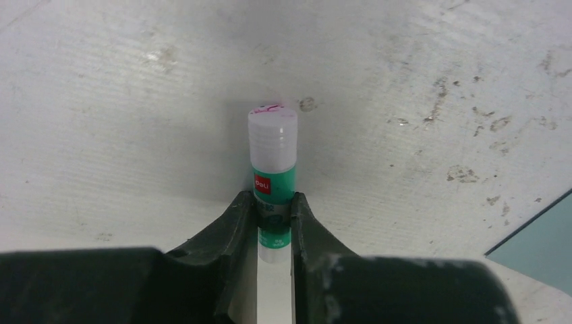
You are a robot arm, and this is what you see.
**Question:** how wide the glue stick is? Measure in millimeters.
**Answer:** ~18 mm

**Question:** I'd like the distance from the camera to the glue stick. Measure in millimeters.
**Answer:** ~114 mm

